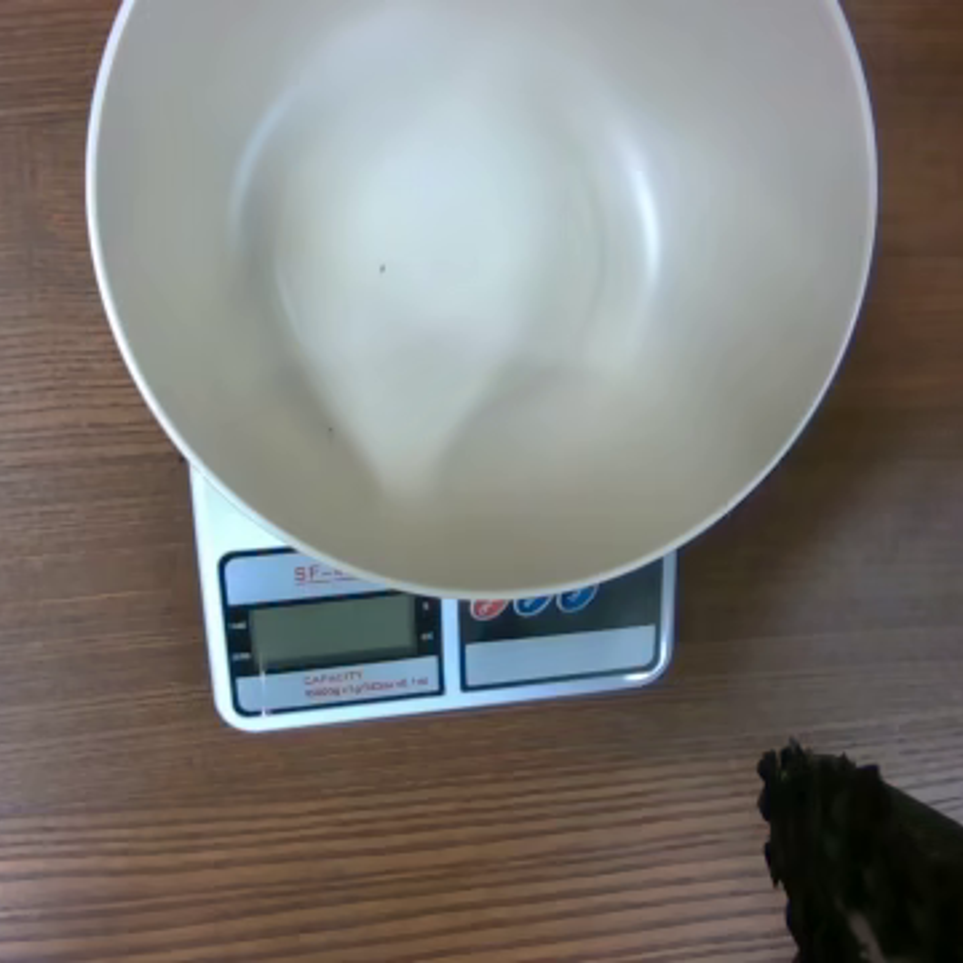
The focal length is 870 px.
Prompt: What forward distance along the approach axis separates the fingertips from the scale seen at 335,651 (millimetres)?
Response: 152 mm

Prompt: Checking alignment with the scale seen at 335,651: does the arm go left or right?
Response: Left

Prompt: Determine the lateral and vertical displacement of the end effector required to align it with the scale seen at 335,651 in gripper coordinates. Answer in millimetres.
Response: Left by 17 mm / down by 96 mm

